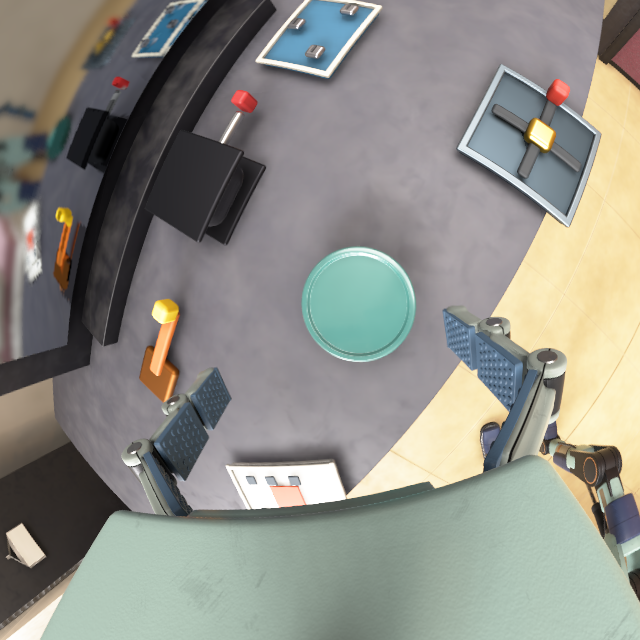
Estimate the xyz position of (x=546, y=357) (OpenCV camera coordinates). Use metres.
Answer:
(0.080, 0.013, 0.081)

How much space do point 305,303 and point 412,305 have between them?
0.09 meters

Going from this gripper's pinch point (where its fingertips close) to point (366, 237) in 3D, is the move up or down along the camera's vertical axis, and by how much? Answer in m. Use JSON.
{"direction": "up", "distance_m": 0.095}

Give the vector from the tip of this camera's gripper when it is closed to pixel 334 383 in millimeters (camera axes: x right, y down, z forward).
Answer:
(8, 39, 111)

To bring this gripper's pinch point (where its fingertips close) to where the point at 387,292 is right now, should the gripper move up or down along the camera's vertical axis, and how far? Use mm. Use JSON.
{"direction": "up", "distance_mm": 43}

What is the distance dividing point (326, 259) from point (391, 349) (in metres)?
0.09

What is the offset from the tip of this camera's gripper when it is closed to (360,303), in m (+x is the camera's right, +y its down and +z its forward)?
(0.026, -0.035, 0.059)

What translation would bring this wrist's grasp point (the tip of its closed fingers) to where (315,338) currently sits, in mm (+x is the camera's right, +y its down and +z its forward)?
(-10, -7, 72)

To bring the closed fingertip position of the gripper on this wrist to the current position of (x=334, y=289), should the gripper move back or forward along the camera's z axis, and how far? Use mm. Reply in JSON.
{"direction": "forward", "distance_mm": 63}

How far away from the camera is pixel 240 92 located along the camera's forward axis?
0.696 feet

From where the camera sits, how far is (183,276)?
0.31m

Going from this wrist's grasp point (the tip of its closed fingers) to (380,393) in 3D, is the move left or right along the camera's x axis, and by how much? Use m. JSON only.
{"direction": "right", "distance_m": 0.051}

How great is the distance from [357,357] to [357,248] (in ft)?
0.28

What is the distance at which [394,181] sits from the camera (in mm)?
234

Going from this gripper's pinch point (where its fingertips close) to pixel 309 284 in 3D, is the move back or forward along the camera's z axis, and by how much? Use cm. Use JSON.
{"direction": "forward", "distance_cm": 6.6}

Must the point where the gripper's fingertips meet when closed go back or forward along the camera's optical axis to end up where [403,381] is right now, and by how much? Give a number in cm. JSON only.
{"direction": "forward", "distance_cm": 9.2}

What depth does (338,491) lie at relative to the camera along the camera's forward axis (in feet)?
0.96

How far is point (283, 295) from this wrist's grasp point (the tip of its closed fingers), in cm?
12.7

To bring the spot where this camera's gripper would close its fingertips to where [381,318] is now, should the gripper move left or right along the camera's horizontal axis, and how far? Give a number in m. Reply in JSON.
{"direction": "right", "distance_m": 0.042}

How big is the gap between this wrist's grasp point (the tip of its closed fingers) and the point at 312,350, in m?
0.11
